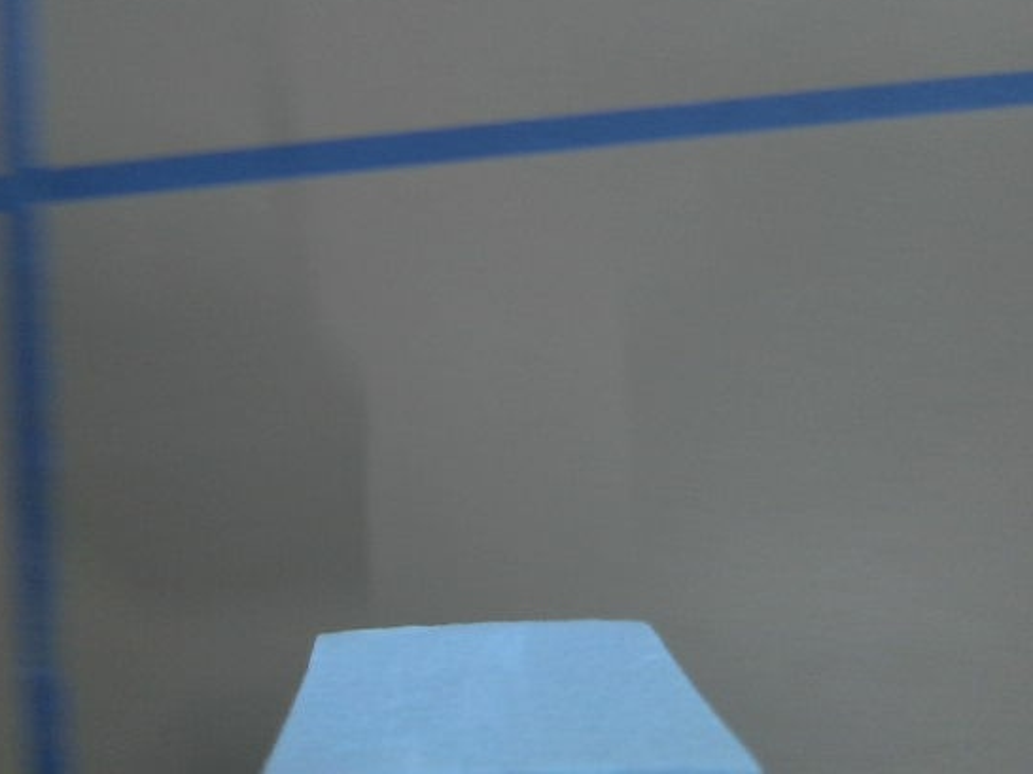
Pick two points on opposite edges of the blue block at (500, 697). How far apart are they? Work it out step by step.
True span ≈ 7.5 cm
Endpoints: (297, 697), (700, 697)
Span in pixels = 700 − 297 = 403 px
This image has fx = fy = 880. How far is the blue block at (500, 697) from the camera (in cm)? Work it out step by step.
Distance from the camera = focal length × true span ÷ span in pixels = 880 × 7.5 ÷ 403 = 16.4 cm
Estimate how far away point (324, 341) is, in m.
0.25
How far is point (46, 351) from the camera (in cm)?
25.1
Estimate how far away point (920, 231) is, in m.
0.26
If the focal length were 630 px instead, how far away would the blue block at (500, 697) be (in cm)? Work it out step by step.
Distance from the camera = focal length × true span ÷ span in pixels = 630 × 7.5 ÷ 403 = 11.7 cm
